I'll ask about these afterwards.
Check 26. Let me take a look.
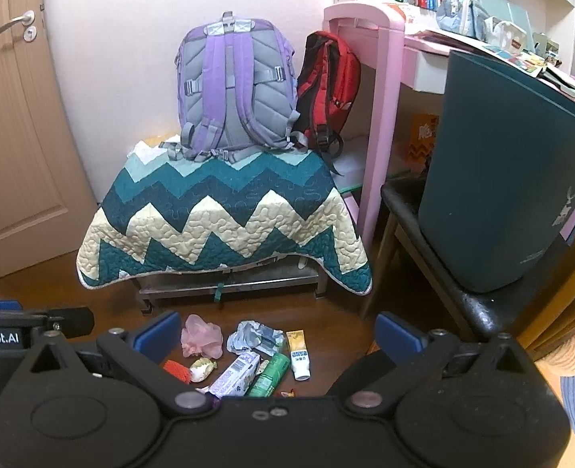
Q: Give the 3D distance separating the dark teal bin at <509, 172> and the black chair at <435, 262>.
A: Around 232 mm, point to point.
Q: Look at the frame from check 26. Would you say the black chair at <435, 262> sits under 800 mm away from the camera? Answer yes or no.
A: Yes.
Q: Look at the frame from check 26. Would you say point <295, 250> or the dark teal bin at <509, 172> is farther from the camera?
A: It's point <295, 250>.
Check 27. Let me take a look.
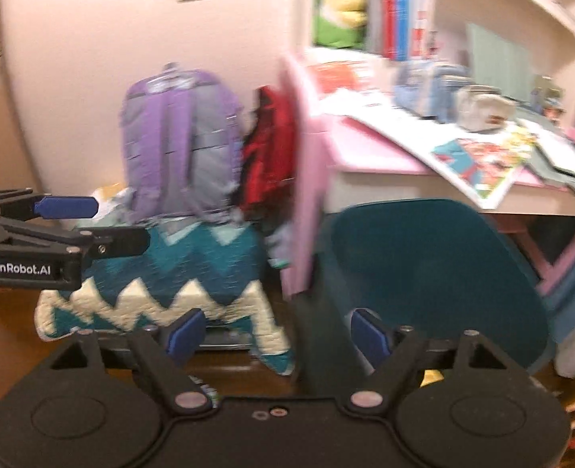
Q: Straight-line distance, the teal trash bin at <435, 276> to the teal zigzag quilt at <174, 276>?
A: Roughly 554 mm in a straight line.
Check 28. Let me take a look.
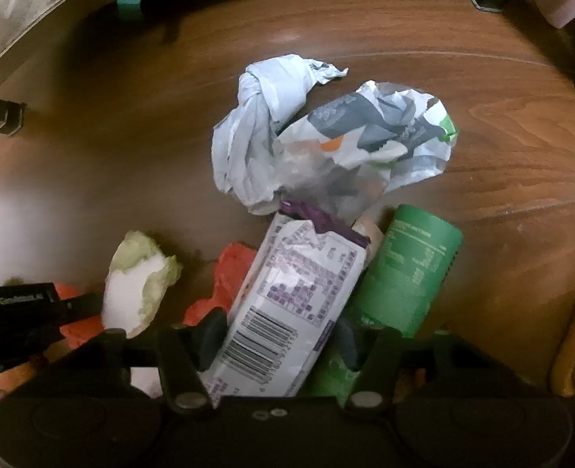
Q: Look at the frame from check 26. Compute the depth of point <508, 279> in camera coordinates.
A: 341 mm.
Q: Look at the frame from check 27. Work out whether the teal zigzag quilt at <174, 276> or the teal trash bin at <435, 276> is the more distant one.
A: The teal zigzag quilt is the more distant one.
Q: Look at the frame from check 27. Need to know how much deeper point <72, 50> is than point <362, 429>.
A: 565 mm.
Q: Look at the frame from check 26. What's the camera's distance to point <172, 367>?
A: Depth: 665 mm.
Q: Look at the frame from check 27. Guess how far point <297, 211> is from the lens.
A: Maybe 533 mm.
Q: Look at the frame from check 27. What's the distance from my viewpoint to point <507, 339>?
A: Its depth is about 264 mm.
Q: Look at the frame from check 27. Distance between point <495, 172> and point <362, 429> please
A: Roughly 436 mm.
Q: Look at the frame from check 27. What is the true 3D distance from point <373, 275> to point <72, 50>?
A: About 1034 mm apart.
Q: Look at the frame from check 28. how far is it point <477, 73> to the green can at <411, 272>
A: Roughly 191 mm.
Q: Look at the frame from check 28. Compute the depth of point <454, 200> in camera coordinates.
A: I'd say 205 mm.
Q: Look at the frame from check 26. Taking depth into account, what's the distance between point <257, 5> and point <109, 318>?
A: That's roughly 1127 mm.
